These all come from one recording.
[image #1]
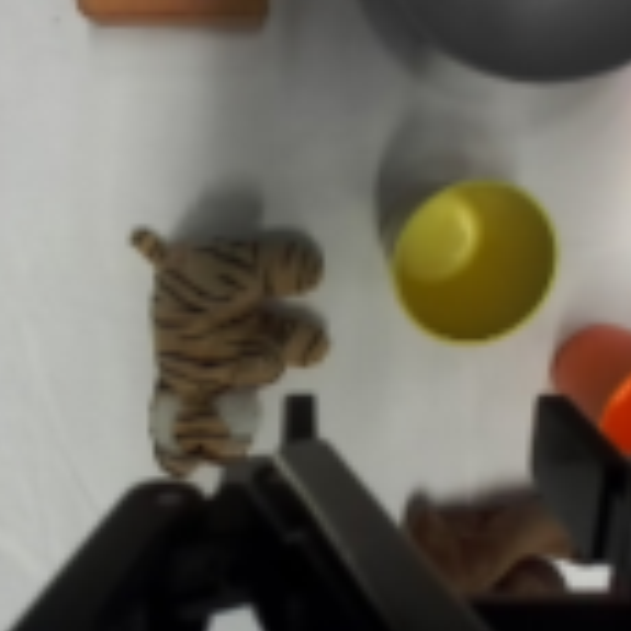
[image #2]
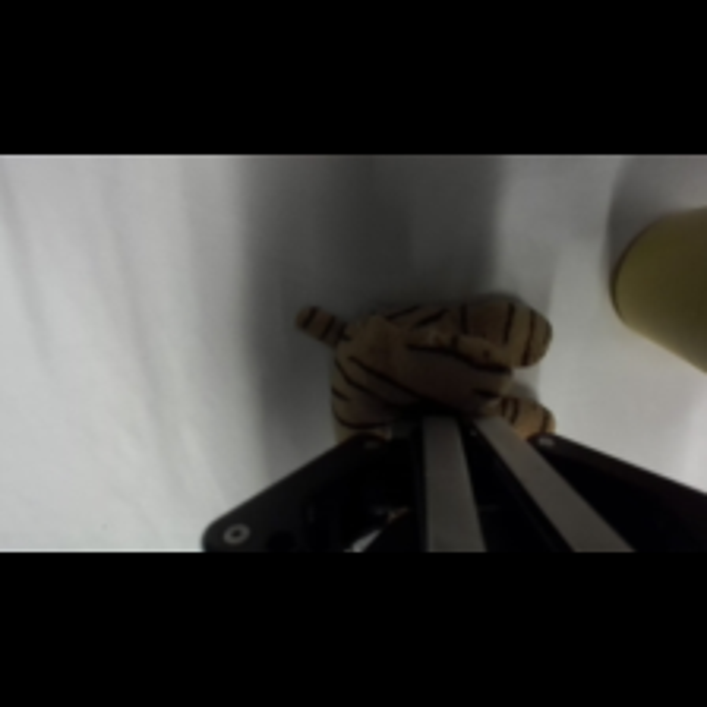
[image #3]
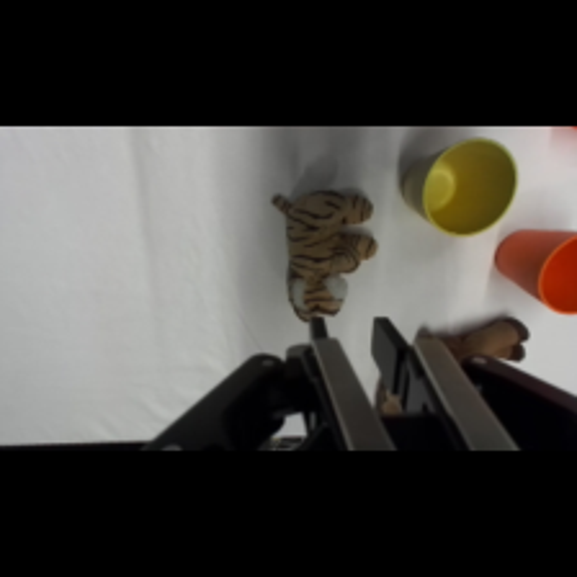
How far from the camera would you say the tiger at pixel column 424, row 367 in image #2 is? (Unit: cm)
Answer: 12.8cm
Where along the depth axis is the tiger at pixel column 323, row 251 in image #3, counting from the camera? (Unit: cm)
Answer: 30.7cm
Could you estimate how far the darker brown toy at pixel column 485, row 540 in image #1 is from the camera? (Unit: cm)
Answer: 42.0cm
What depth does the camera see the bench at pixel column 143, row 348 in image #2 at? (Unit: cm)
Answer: 17.5cm
